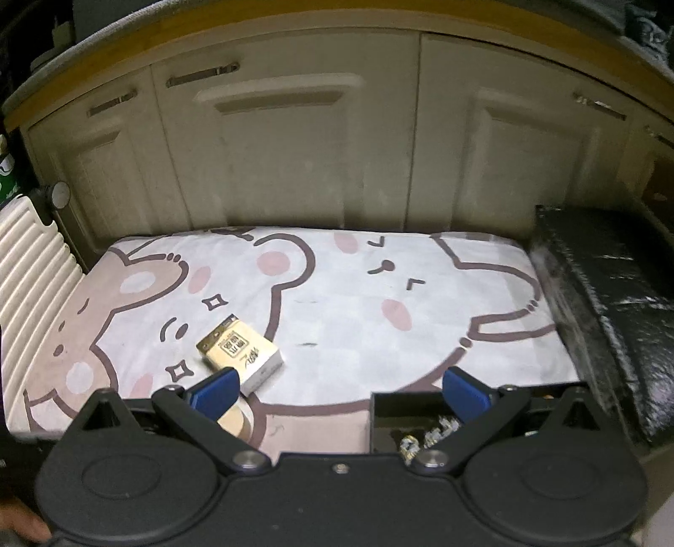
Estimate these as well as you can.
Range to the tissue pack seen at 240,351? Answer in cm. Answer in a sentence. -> The tissue pack seen at 240,351 lies at roughly 28.8 centimeters from the camera.
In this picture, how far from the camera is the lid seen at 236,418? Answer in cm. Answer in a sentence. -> The lid seen at 236,418 lies at roughly 25.4 centimeters from the camera.
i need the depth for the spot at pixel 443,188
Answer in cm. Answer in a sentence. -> The spot at pixel 443,188 appears at a camera distance of 41.6 centimeters.
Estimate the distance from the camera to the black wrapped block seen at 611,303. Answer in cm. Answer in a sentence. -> The distance between the lens and the black wrapped block seen at 611,303 is 25.6 centimeters.
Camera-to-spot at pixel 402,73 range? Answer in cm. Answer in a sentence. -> The depth of the spot at pixel 402,73 is 30.3 centimeters.
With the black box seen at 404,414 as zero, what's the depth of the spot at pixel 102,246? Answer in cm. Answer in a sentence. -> The distance from the camera to the spot at pixel 102,246 exceeds that to the black box seen at 404,414 by 27.9 centimeters.
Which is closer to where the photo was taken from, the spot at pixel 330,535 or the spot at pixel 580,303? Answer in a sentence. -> Checking the spot at pixel 330,535 against the spot at pixel 580,303, the one with less depth is the spot at pixel 330,535.
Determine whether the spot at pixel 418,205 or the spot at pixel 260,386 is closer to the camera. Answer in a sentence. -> Of the spot at pixel 418,205 and the spot at pixel 260,386, the lower depth value goes to the spot at pixel 260,386.
